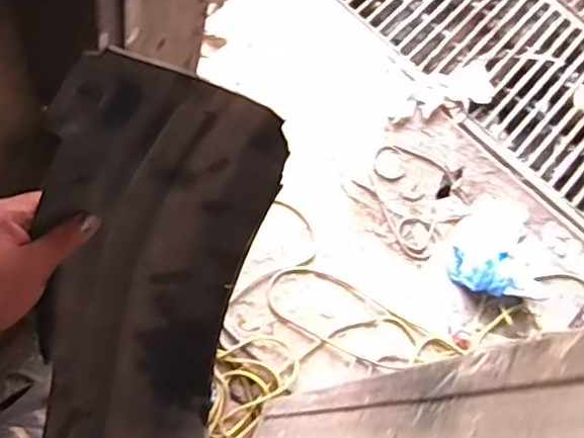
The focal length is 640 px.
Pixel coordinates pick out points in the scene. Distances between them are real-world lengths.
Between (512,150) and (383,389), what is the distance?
1.32 m

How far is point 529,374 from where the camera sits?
1.653 ft

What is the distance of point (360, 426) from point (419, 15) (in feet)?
4.95

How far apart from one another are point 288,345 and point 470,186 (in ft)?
2.36

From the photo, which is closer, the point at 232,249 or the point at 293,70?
the point at 232,249

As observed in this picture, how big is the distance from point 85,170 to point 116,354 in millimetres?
192

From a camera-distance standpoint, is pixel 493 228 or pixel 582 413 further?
pixel 493 228

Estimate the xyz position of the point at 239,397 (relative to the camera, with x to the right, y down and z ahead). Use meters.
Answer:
(-0.124, 0.414, 1.491)

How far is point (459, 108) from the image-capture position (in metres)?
1.88

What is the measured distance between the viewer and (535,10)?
2.08 meters

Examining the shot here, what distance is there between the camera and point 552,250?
6.084 ft

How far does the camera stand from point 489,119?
75.94 inches

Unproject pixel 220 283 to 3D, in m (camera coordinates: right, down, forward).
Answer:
(-0.068, 0.061, 0.602)

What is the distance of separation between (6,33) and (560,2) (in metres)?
1.78

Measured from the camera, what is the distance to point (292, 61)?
1825 millimetres

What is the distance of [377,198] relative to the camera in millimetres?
1787

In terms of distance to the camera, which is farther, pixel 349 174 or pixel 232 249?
pixel 349 174

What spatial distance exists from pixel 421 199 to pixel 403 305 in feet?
1.05

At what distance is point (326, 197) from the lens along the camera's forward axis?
1758 millimetres

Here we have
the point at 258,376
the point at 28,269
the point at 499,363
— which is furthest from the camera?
the point at 258,376

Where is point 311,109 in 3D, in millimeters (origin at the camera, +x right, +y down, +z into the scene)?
(52, -308, 1817)

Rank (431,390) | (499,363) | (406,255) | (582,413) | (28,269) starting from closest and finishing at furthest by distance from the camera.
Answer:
1. (582,413)
2. (28,269)
3. (499,363)
4. (431,390)
5. (406,255)

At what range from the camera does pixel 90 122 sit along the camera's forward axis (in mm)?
469
